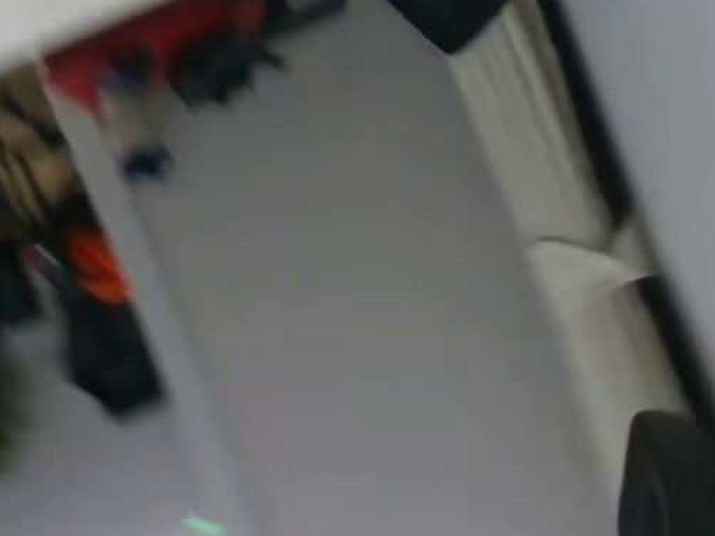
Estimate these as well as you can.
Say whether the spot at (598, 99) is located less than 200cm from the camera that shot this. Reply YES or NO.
YES.
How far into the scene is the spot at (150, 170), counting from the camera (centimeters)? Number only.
138.2
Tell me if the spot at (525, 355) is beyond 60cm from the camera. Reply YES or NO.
YES.
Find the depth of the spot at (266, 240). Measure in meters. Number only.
1.383
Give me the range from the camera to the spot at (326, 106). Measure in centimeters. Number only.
139.0
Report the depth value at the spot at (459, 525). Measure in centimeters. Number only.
135.5
